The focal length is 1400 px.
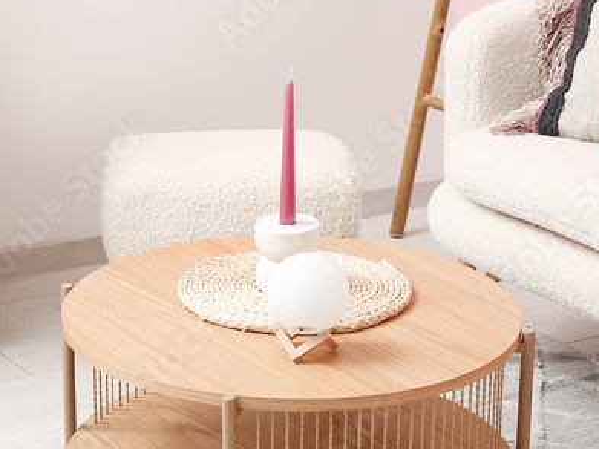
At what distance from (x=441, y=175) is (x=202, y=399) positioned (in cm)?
238

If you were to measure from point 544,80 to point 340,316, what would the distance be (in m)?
1.17

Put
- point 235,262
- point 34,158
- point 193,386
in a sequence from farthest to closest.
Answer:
point 34,158, point 235,262, point 193,386

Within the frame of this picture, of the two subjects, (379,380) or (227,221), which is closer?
(379,380)

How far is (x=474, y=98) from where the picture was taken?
297 cm

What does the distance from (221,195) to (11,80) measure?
0.67m

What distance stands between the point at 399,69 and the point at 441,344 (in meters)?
2.00

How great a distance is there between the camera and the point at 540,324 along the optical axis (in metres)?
3.18

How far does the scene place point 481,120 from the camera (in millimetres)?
2983

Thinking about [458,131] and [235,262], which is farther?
[458,131]

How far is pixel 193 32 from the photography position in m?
3.56

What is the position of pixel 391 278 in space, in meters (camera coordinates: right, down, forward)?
(0.15, 0.09, 2.27)

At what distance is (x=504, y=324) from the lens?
2.12 meters

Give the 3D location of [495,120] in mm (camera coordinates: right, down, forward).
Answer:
(410, -219, 2975)

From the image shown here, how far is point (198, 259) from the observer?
2.38 m

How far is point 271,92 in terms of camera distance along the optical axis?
147 inches

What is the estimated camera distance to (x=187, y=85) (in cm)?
359

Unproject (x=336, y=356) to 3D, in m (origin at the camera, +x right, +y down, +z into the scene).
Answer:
(0.05, 0.19, 1.99)

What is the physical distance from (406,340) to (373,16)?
195cm

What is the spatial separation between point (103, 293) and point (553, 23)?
1239 millimetres

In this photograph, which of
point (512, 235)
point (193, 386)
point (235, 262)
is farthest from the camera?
point (512, 235)

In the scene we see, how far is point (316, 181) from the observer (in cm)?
305

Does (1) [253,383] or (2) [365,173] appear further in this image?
(2) [365,173]
